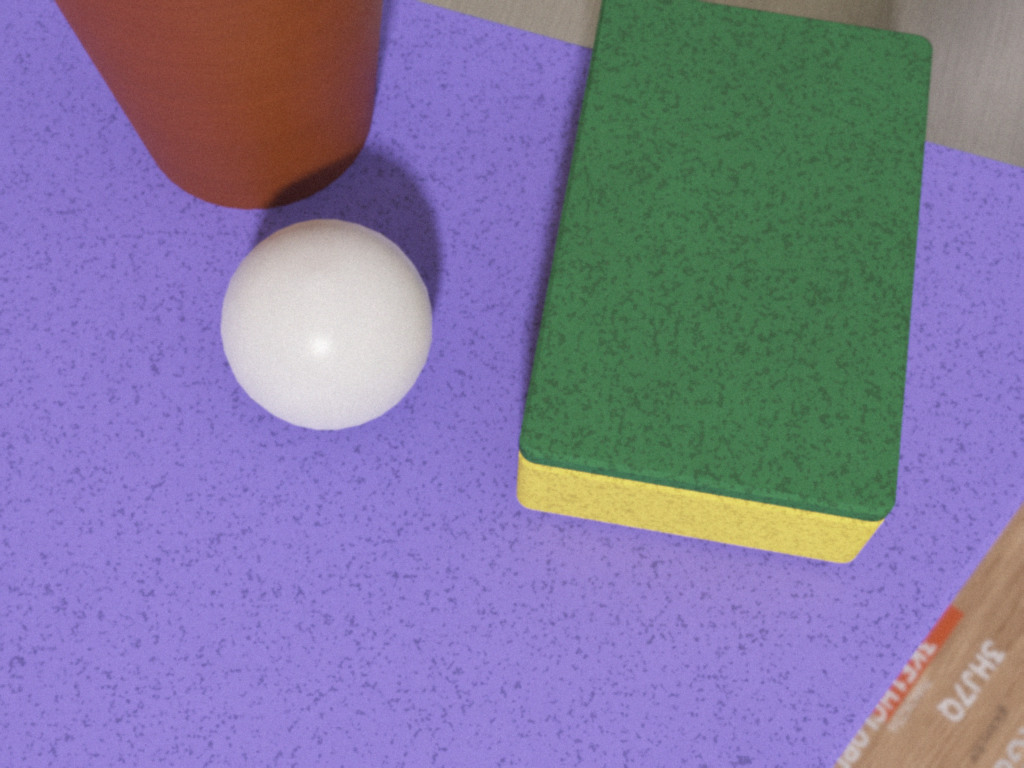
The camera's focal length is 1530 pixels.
From where the picture was taken, the ball at (326, 324) is about 292mm away.
The scene depth at the sponge at (732, 280) is 304mm.
From the ball at (326, 324) to the surface at (270, 347) it is 12mm.
The direct distance between the surface at (311, 325) and the sponge at (732, 280) works out to 83mm.
Measured from the camera, the surface at (311, 325) is 292mm away.
Of the two, the surface at (270, 347) and the surface at (994, 313), the farther is the surface at (994, 313).
